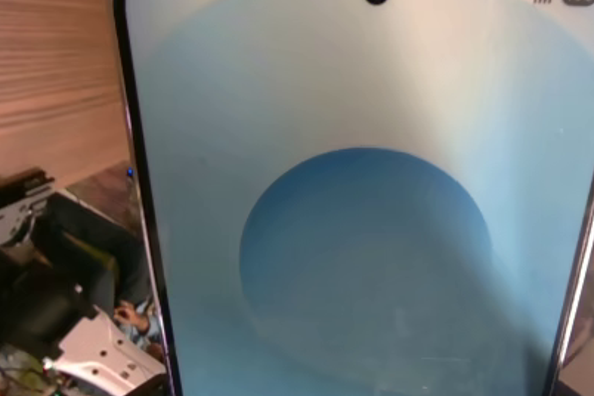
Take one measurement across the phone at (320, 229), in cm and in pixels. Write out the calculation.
Real size ~ 7.1 cm
Endpoints: (147, 229), (593, 229)
Apparent size = 593 - 147 = 446 px
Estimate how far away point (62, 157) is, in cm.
59.0
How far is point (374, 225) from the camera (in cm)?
7.7
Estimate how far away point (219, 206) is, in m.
0.07
